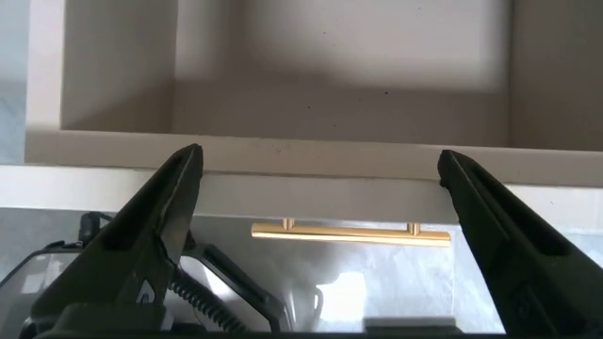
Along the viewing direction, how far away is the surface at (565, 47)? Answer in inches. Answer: 8.7 in
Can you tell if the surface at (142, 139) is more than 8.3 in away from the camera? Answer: no
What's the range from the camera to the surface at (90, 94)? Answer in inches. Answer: 6.7 in
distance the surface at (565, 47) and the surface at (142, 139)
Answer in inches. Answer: 11.3 in
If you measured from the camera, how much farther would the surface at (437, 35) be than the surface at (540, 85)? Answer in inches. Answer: 2.0 in
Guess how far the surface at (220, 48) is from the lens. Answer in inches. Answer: 11.0 in
